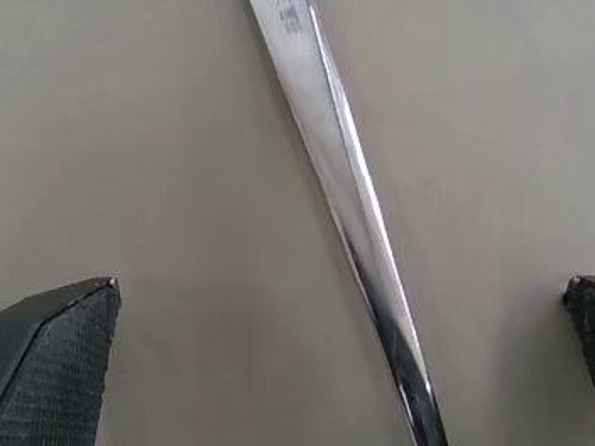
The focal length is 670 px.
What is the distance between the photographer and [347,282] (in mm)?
104

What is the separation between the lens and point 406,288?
0.338 ft

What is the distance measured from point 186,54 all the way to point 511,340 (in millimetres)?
71

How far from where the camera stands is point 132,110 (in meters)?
0.115

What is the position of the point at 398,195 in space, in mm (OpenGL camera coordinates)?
(16, 4, -108)

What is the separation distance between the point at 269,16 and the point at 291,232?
0.038 m

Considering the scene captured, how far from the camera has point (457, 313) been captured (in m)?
0.102

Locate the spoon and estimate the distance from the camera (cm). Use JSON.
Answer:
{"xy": [343, 174], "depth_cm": 10.8}

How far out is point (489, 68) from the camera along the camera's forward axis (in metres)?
0.115

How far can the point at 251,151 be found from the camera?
0.111m

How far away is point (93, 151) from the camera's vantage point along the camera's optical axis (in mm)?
113

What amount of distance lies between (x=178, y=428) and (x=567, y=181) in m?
0.072

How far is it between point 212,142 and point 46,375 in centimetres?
5.1

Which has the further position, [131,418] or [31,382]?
[131,418]

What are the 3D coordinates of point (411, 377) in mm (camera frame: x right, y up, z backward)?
(17, -23, -98)

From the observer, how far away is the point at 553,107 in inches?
4.46

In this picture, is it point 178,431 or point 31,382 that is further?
point 178,431
